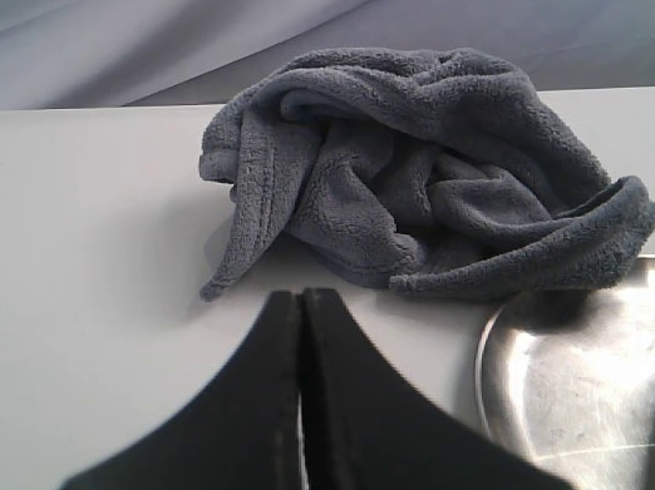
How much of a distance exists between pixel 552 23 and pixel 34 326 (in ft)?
3.35

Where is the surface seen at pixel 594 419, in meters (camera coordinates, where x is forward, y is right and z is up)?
(0.329, 0.133, -0.087)

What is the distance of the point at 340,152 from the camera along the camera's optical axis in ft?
1.41

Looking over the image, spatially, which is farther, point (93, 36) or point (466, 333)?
point (93, 36)

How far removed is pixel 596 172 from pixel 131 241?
0.34m

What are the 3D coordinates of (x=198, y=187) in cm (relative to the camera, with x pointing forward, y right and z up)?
(53.5, -11.3, 5.1)

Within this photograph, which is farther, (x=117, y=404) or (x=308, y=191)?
(x=308, y=191)

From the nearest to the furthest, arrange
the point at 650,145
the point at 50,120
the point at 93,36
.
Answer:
the point at 650,145, the point at 50,120, the point at 93,36

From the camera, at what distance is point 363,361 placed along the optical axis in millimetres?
93

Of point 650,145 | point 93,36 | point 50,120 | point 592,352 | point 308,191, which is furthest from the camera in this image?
point 93,36

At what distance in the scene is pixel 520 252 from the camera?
0.37 meters

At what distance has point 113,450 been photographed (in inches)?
12.69

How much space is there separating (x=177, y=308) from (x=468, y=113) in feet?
0.78

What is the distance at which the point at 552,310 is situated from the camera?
389 millimetres

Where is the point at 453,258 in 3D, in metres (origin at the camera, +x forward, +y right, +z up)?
(0.420, 0.084, -0.009)

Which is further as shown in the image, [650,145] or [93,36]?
[93,36]

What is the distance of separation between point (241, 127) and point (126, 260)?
0.427ft

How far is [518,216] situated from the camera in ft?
1.40

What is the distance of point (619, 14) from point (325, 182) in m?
0.93

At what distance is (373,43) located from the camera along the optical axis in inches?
42.97

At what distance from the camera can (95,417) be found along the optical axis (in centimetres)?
33.9

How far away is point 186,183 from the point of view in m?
0.54

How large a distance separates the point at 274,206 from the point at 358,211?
0.06m
